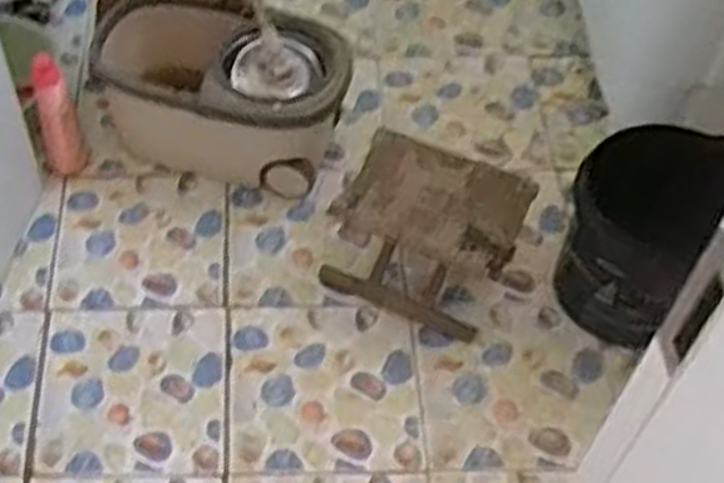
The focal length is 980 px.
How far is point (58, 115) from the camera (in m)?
1.746
